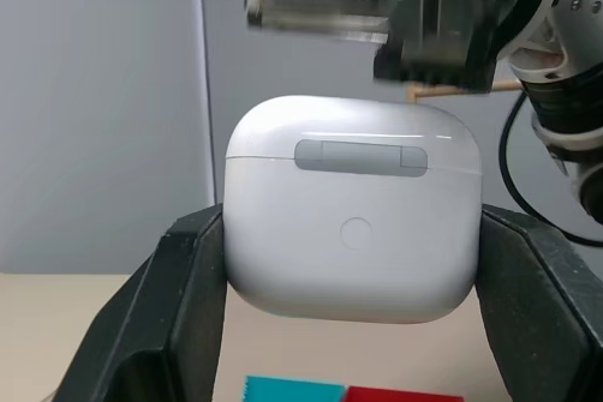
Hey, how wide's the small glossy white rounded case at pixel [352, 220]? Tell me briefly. The true width of the small glossy white rounded case at pixel [352, 220] is 0.050 meters.
